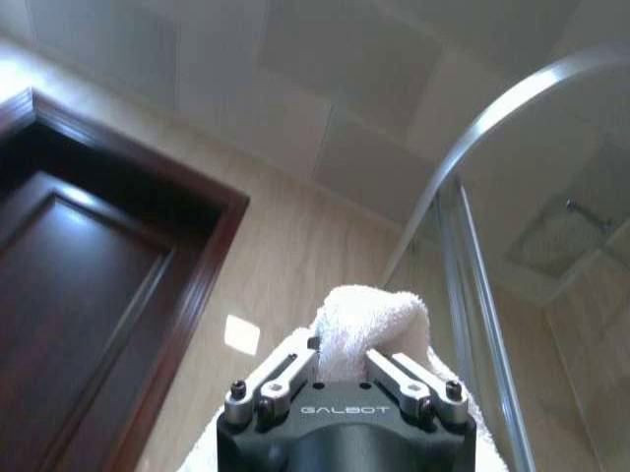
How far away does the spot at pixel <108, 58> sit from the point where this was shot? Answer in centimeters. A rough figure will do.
I'd estimate 132 cm.
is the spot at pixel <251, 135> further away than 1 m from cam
yes
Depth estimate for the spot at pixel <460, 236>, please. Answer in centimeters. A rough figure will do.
Its depth is about 78 cm.
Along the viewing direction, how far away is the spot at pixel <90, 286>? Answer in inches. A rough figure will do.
39 in or so.
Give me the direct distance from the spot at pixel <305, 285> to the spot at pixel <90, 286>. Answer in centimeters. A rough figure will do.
I'd say 68 cm.
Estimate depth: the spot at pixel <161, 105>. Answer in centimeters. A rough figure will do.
That's 138 cm.
